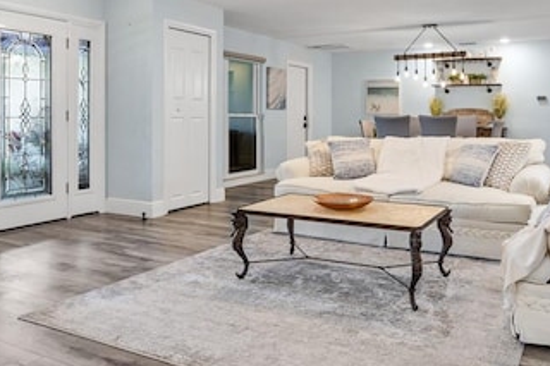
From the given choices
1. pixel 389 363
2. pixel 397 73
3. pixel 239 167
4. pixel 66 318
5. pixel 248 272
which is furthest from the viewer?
pixel 397 73

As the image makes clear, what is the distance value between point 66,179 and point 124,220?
2.37 ft

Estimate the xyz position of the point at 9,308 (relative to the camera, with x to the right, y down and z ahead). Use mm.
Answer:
(-1467, 676, 3192)

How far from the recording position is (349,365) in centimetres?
236

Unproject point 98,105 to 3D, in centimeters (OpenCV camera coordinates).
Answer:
(-186, -85, 572)

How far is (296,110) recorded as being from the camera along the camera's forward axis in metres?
9.32

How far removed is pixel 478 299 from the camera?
10.1ft

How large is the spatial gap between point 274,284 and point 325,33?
5403 mm

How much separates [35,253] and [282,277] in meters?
2.04

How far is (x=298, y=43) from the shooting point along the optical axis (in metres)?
9.09

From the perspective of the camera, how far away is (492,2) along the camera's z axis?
5563 mm

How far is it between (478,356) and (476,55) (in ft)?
25.4

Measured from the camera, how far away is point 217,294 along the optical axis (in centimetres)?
329

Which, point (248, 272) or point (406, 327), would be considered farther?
point (248, 272)

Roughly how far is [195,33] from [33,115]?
189cm

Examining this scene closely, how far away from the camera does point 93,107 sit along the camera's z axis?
5699 mm

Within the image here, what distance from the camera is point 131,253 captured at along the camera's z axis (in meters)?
4.28

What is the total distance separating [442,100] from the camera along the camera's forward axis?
376 inches

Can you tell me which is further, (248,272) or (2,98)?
(2,98)

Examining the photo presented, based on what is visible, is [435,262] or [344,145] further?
[344,145]

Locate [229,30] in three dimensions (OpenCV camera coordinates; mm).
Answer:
(-653, -2247, 7516)

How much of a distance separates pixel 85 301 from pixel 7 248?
1634 millimetres

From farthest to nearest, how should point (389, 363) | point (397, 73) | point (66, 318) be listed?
point (397, 73)
point (66, 318)
point (389, 363)
